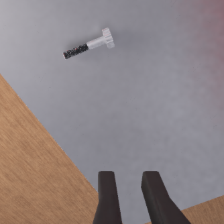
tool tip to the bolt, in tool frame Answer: Left by 0.6 in, up by 1.3 in, forward by 12.2 in
